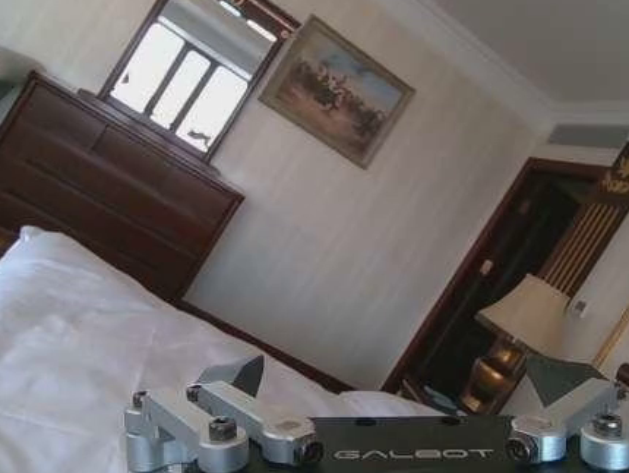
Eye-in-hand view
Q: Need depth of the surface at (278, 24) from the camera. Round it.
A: 3.3 m.
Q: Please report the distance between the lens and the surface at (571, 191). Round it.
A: 3.4 m.
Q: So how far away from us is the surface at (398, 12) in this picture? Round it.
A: 3.5 m.
